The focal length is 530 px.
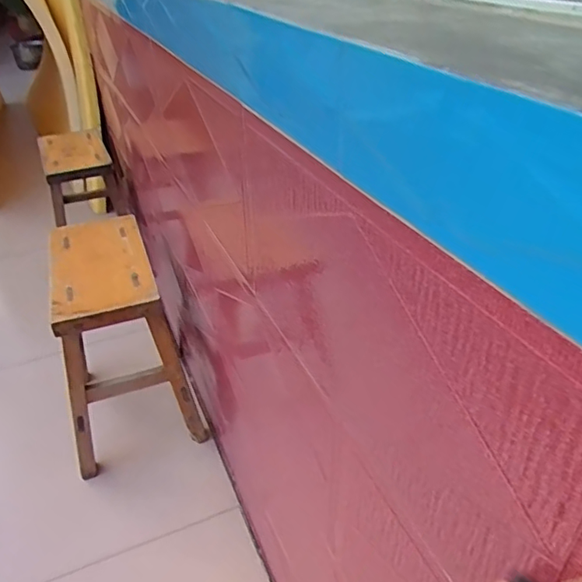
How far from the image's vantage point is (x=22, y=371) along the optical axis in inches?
50.47

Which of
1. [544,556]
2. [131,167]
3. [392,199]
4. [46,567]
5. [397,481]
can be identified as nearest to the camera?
[544,556]

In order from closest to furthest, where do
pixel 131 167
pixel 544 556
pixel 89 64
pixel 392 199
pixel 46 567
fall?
pixel 544 556 → pixel 392 199 → pixel 46 567 → pixel 131 167 → pixel 89 64

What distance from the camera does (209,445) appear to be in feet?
3.482

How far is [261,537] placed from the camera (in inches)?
34.79

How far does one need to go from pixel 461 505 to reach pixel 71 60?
77.02 inches

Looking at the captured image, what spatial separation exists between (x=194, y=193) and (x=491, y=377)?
1.161 meters

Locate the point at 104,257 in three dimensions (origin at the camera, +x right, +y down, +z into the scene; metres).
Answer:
(-0.333, -0.059, 0.948)

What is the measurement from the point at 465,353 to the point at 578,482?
6.8 cm

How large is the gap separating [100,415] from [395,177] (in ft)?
2.823

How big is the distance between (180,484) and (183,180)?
0.665 meters

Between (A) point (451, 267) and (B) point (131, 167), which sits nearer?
(A) point (451, 267)

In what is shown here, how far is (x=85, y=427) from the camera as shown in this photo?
0.973m

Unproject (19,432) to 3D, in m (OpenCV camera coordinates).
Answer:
(-0.675, 0.354, 1.321)

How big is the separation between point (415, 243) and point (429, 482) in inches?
5.64

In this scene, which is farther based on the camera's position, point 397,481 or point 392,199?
point 397,481

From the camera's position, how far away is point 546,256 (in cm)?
18.9

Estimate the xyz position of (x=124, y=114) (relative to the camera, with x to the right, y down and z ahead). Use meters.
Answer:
(-0.409, -0.434, 1.306)

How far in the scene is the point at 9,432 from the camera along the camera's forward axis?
130.7 centimetres

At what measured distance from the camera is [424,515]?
1.053 feet

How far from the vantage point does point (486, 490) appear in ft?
0.838

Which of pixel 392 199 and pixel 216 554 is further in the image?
pixel 216 554

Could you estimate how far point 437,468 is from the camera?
0.295 metres
